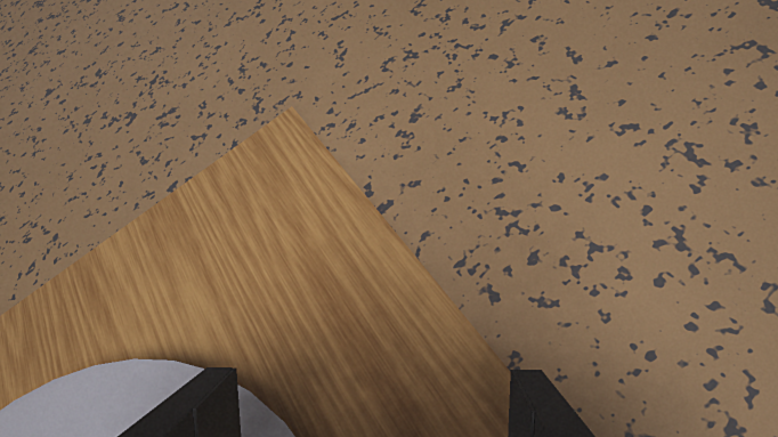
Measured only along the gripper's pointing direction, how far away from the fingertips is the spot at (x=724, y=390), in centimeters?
2.1 centimeters.
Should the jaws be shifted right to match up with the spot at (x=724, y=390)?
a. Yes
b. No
a. Yes
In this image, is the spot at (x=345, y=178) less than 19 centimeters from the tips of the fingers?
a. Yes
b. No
a. Yes
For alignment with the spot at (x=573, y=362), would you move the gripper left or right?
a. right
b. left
a. right
